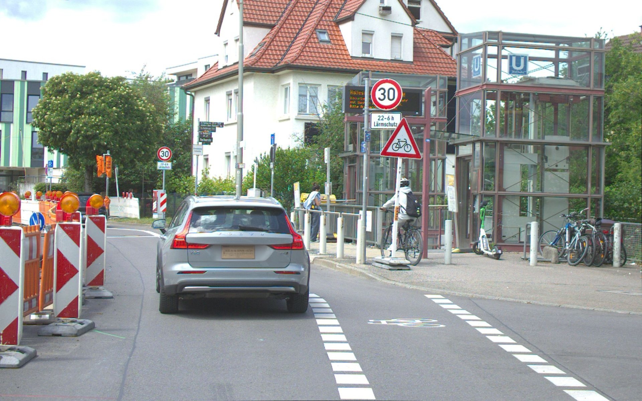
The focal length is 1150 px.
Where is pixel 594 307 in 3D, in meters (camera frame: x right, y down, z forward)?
(3.91, 1.56, 16.26)

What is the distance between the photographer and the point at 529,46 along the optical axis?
25657 millimetres

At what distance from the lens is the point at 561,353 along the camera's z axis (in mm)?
11438

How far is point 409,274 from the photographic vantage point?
20253 mm

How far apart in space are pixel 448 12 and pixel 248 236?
5041 centimetres

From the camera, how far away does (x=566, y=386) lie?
9.43m

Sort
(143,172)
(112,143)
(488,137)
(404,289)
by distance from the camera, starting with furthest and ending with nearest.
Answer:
(143,172), (112,143), (488,137), (404,289)

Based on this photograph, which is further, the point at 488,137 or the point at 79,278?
the point at 488,137

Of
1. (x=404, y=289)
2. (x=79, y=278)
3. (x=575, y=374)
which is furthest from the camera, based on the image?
(x=404, y=289)

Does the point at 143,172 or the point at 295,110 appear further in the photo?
the point at 143,172

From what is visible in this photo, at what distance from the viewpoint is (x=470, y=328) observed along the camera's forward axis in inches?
526

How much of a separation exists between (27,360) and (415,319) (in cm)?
565

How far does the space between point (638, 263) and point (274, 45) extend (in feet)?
114

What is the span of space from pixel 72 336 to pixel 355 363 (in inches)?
128

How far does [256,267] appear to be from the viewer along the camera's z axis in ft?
43.4

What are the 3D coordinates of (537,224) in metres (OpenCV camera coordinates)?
(4.94, 0.63, 25.88)

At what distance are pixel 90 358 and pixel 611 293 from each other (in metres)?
10.3

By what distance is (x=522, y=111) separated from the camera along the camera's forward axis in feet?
90.3

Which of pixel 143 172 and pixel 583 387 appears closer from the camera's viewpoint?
pixel 583 387

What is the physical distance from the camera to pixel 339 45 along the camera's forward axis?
184 ft

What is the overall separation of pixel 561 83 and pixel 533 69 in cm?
86

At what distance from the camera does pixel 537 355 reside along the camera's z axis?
1134 centimetres

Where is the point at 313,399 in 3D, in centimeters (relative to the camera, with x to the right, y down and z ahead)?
(-4, 150, 856)
